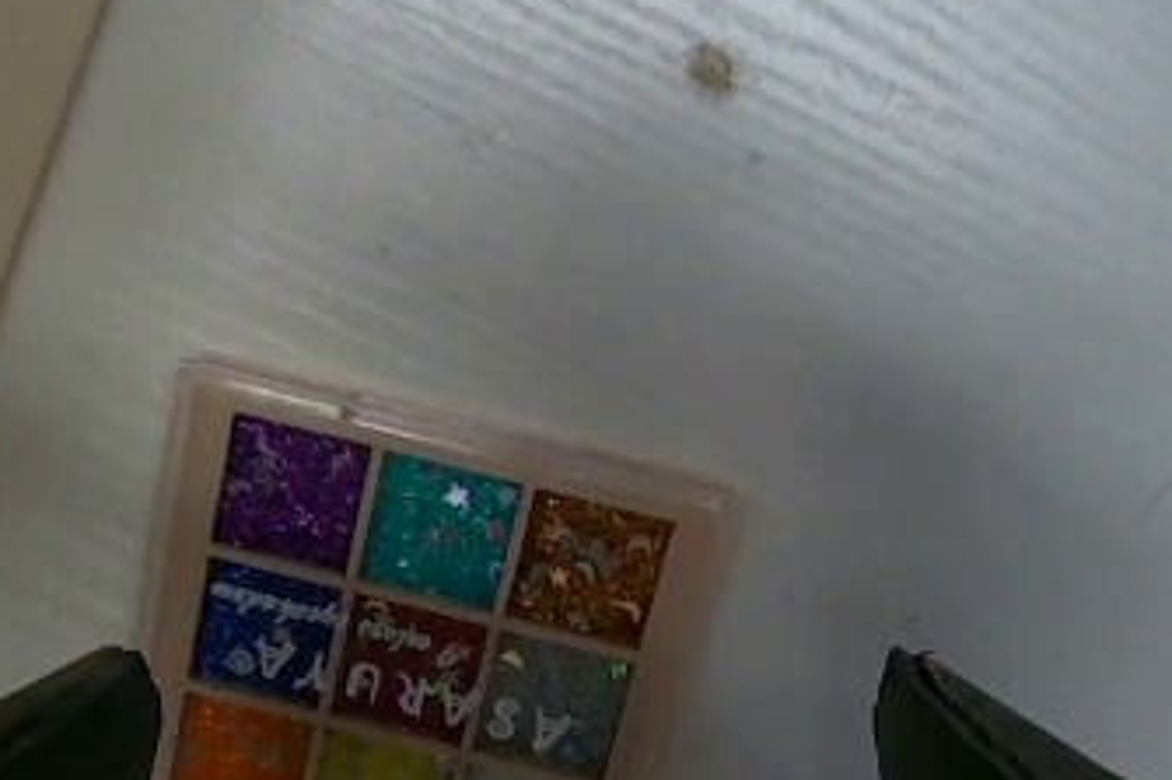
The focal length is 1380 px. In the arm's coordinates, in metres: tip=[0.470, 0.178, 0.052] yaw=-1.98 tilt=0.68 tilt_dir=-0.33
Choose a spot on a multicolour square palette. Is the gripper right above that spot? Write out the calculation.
Multicolour square palette: at (425, 624)
Spot straight below the gripper: (536, 616)
Gap right in the picture ≈ -0.014 m
Gap up in the picture ≈ -0.002 m
Picture right, in the arm's axes = (cos(yaw), sin(yaw)) = (cos(-1.98), sin(-1.98)) = (-0.398, -0.917)
Picture up, in the arm's axes = (-sin(yaw), cos(yaw)) = (0.917, -0.398)
Move = gap right · picture right + gap up · picture up = -0.014 · (-0.398, -0.917) + (-0.002) · (0.917, -0.398) = (0.004, 0.014) m
Goal = tip + move = (0.470, 0.178) + (0.004, 0.014) = (0.474, 0.192) m
Distance to move = √(0.004² + 0.014²) = 0.015 m
Lined up (within 0.02 m)? 0.015 < 0.02, so yes
